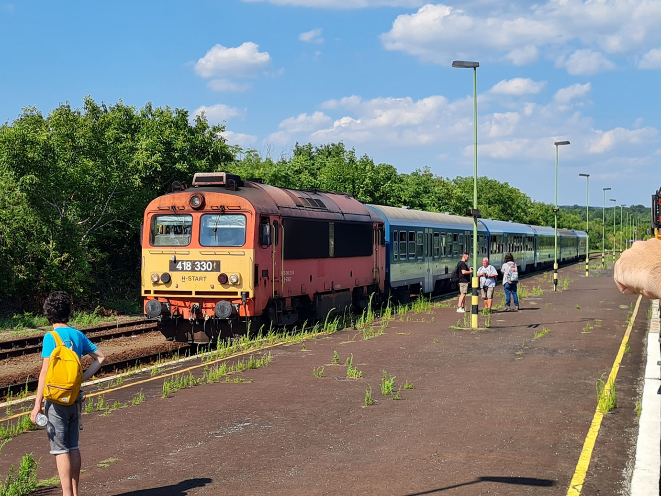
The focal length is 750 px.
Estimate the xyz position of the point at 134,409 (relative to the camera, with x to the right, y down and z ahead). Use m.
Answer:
(-2.64, 2.18, 10.23)

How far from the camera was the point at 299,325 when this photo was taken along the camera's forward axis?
19.4 meters

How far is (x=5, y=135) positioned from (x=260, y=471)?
57.7 feet

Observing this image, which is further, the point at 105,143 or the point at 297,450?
the point at 105,143

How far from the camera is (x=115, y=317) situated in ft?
80.0

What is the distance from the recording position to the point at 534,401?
10.5 metres

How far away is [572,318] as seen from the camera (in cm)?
2154

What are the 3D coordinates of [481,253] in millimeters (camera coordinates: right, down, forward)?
(7233, 264, 35909)

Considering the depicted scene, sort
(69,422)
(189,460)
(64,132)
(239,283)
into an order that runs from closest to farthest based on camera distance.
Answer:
(69,422) < (189,460) < (239,283) < (64,132)

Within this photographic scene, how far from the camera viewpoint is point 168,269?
54.2ft

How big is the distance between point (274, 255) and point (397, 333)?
12.6 feet

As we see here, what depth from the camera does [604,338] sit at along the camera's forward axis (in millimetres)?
17260

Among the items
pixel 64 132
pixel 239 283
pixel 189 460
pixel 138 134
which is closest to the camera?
pixel 189 460

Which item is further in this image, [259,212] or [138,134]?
[138,134]

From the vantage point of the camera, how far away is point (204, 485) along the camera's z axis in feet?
22.8

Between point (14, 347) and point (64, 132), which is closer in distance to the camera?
point (14, 347)

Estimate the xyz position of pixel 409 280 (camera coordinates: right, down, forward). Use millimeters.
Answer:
(2843, 1156, 26838)

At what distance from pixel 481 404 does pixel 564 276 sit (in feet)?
120

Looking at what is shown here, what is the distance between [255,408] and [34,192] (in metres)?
14.8

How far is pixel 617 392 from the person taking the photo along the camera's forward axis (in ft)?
36.7

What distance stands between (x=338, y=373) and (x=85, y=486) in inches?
246

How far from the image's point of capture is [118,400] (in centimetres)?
1096

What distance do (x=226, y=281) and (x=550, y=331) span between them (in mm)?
8243
